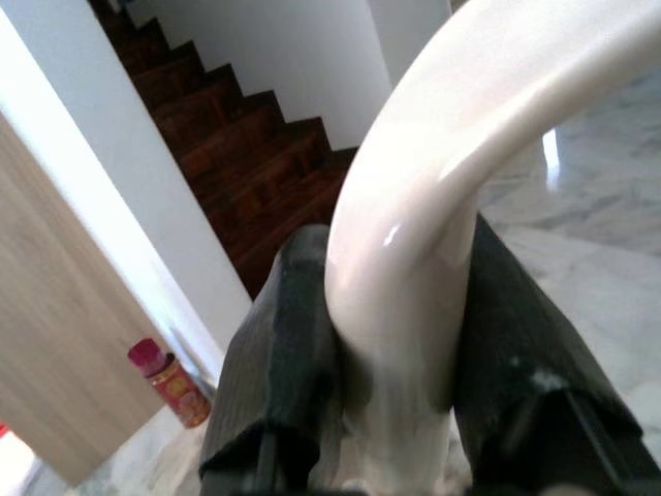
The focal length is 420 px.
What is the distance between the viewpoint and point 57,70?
0.77 meters

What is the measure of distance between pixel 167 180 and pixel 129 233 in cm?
14.0

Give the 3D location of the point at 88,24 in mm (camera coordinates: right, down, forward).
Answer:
(-470, -411, 796)

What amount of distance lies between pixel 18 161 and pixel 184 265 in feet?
1.76

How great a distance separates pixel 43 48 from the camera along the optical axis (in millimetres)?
753

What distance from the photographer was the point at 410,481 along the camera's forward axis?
0.274 ft

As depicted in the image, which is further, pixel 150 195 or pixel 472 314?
pixel 150 195

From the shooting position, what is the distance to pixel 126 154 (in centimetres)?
84.0

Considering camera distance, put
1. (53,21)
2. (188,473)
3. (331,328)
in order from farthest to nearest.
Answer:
(188,473), (53,21), (331,328)

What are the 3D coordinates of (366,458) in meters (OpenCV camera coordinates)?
(0.006, 0.041, 0.077)

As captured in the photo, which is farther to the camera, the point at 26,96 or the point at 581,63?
the point at 26,96

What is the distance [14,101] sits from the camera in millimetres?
892

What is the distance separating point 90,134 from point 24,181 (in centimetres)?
41.8

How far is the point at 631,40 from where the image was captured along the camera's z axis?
0.206 ft

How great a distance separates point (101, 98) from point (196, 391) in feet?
2.75

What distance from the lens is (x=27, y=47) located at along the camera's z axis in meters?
0.74

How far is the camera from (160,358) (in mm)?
1154

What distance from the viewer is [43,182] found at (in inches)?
42.76

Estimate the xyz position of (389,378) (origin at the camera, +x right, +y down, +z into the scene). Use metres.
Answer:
(0.009, 0.021, 0.064)

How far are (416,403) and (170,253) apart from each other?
0.92 meters

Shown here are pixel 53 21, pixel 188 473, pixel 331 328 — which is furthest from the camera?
pixel 188 473

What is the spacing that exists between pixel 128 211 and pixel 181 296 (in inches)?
8.63

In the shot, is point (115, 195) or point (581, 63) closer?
point (581, 63)
